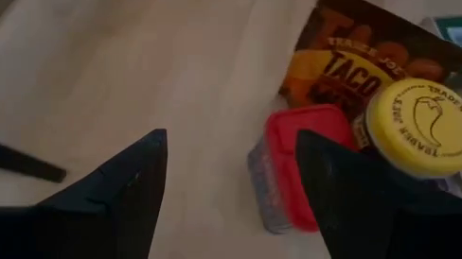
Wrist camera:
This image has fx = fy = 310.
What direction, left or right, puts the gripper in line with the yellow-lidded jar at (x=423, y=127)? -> Right
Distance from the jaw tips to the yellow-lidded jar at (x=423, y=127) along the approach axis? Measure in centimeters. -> About 3 centimeters
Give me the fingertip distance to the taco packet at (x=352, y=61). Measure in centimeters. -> About 12 centimeters
